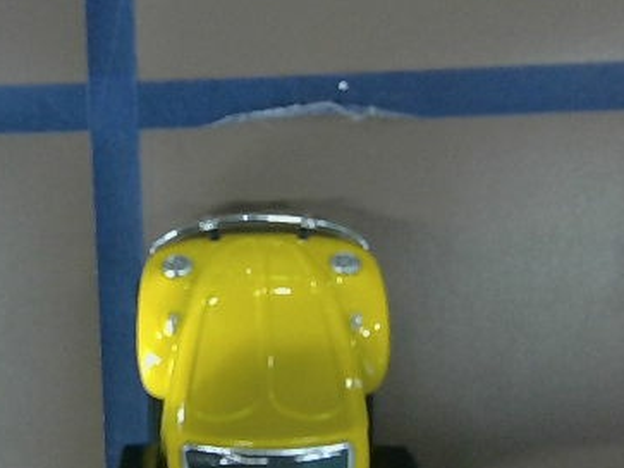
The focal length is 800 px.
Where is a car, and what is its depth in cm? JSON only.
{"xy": [263, 307], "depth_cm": 14.3}
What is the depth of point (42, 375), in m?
0.17
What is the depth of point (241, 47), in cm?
16.4
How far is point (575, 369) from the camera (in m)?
0.17
